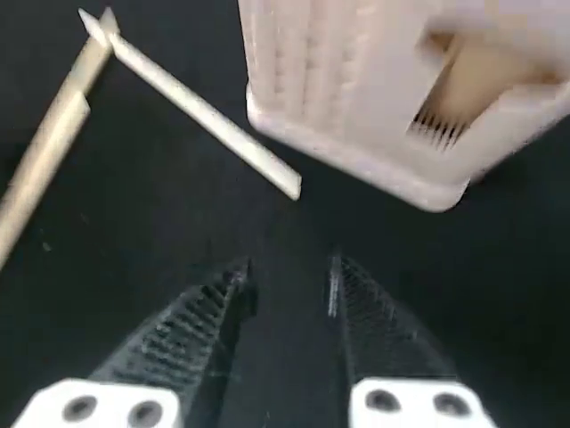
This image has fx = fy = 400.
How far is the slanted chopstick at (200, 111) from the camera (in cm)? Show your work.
Actual size ≈ 17.6 cm
Opposite edges: (80, 16), (300, 190)
Apparent size = √((300 - 80)² + (190 - 16)²) = 280 px
Depth = focal length × actual size / apparent size = 400 × 17.6 / 280 = 25.1 cm
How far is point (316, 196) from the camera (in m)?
0.23
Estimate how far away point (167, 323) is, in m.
0.10
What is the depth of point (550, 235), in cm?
22.1
